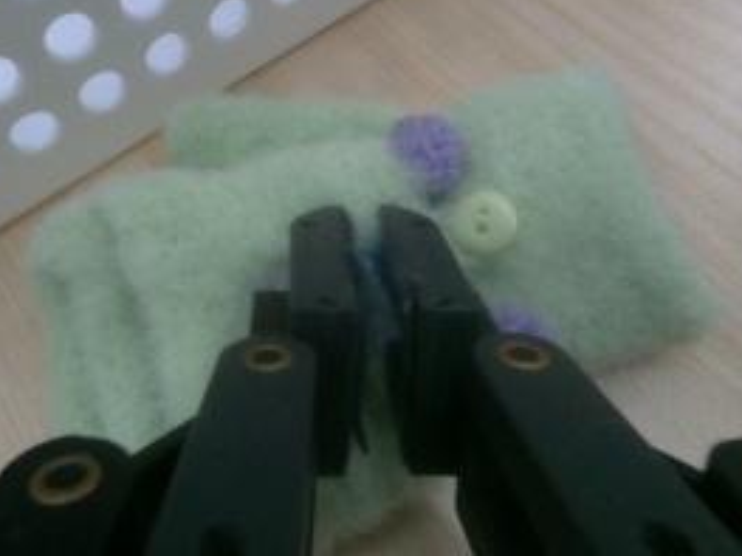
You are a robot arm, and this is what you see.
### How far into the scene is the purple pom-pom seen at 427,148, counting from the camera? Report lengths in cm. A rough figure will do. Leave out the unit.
10

